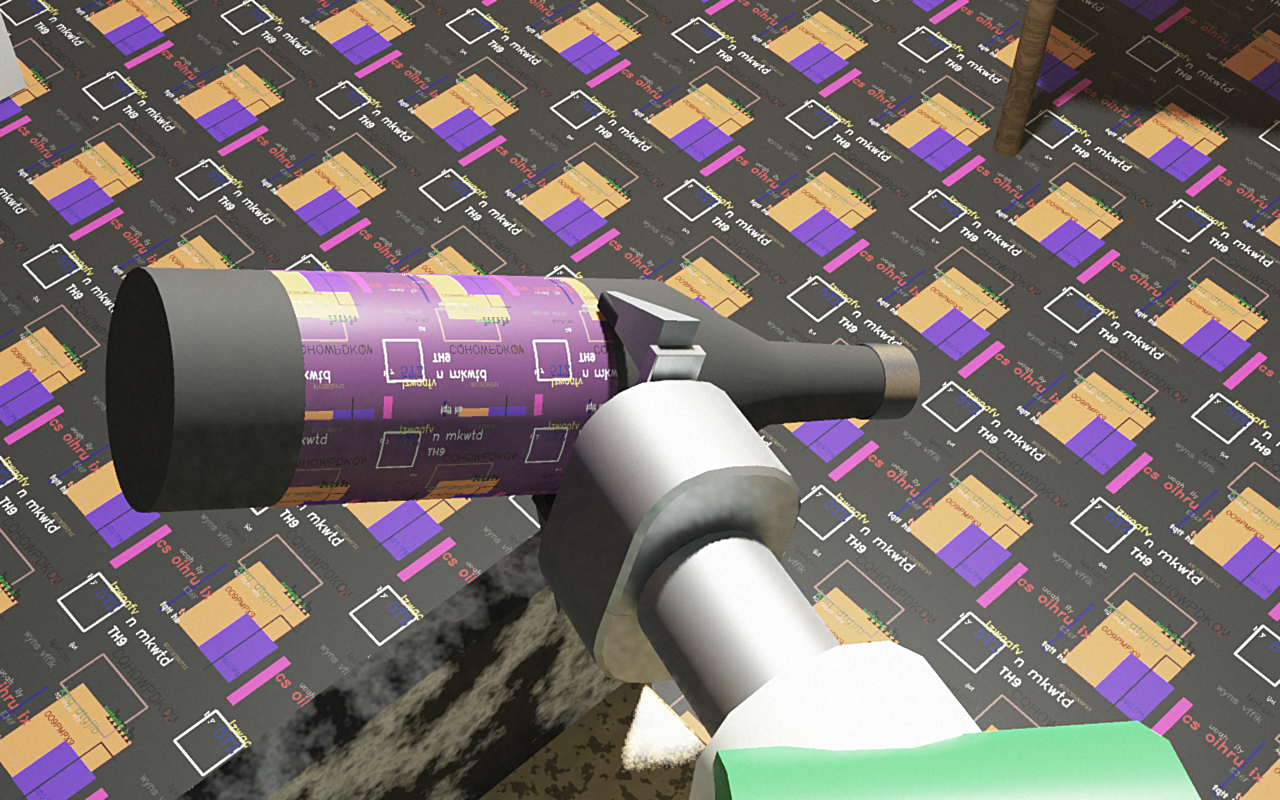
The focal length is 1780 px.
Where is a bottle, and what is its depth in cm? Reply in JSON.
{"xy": [414, 383], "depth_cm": 55.6}
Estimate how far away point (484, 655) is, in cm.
65.0
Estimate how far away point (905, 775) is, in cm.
43.8
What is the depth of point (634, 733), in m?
0.75
